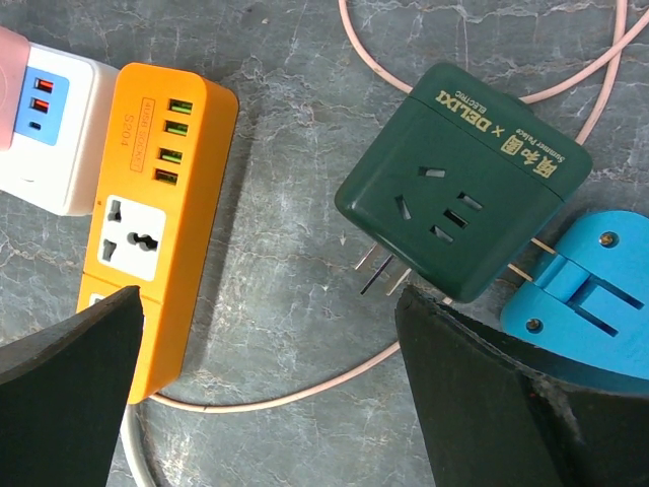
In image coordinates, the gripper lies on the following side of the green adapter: left.
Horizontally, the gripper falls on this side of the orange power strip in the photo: right
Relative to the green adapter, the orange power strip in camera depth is farther.
